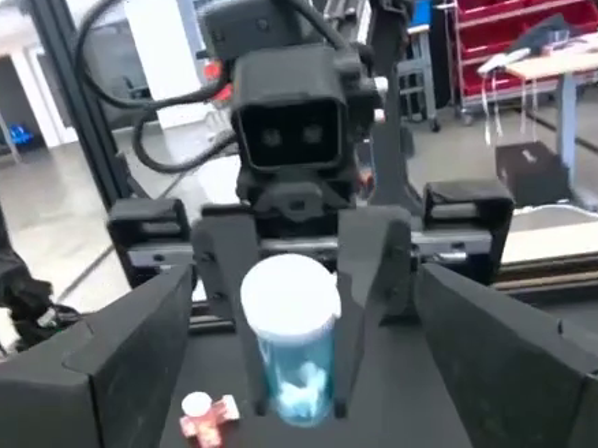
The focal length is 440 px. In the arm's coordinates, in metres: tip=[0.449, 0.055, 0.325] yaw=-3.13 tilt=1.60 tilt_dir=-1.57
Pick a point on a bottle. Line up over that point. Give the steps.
Bottle: at (291, 327)
Spot straight below the gripper: (314, 330)
Error right in the picture ≈ -0.006 m
Error up in the picture ≈ 0.004 m
Picture right, in the arm's axes = (cos(yaw), sin(yaw)) = (cos(-3.13), sin(-3.13)) = (-1.000, -0.012)
Picture up, in the arm's axes = (-sin(yaw), cos(yaw)) = (0.012, -1.000)
Move = error right × picture right + error up × picture up = -0.006 × (-1.000, -0.012) + 0.004 × (0.012, -1.000) = (0.006, -0.004) m
Target = tip + move = (0.449, 0.055) + (0.006, -0.004) = (0.455, 0.051) m
Distance to move = √(0.006² + (-0.004)²) = 0.007 m
Lined up before moving (within 0.02 m)? 0.007 < 0.02, so yes
